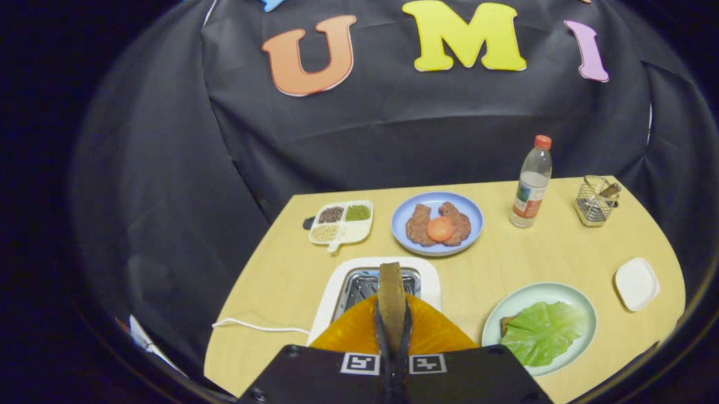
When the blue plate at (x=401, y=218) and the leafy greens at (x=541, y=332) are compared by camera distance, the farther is the blue plate.
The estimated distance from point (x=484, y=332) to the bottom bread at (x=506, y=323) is four centimetres.
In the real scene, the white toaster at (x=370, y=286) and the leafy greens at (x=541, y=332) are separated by twenty-seven centimetres, point to point.
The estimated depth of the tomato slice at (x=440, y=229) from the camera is forty-three centimetres.
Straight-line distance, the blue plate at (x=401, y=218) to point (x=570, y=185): fifty-seven centimetres.
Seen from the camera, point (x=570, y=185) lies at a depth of forty-five centimetres.
